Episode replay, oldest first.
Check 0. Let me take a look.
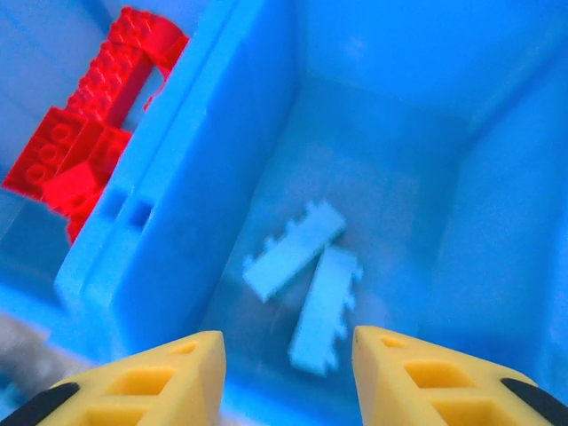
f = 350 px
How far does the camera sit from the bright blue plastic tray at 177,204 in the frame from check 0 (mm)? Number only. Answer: 134
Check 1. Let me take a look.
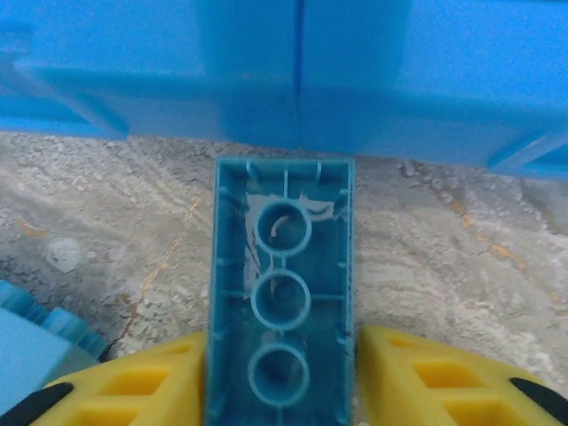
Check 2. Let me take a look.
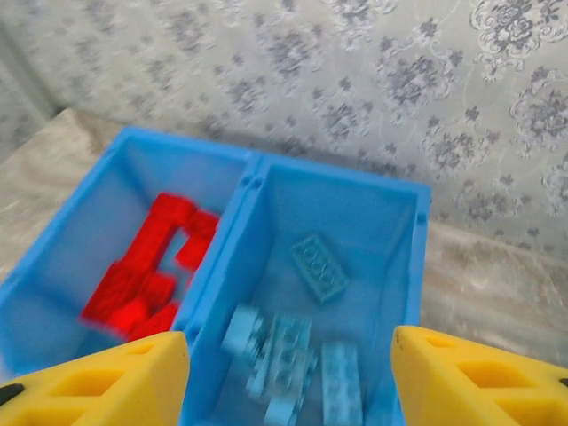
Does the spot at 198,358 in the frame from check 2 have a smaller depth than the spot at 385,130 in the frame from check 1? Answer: No.
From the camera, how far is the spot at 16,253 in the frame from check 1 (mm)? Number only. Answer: 105
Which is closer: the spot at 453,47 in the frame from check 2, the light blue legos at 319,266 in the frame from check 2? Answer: spot at 453,47 in the frame from check 2
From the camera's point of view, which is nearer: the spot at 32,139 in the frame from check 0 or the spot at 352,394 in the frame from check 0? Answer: spot at 352,394 in the frame from check 0
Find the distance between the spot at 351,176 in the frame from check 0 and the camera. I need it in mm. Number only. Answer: 238
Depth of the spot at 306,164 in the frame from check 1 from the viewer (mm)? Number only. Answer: 81
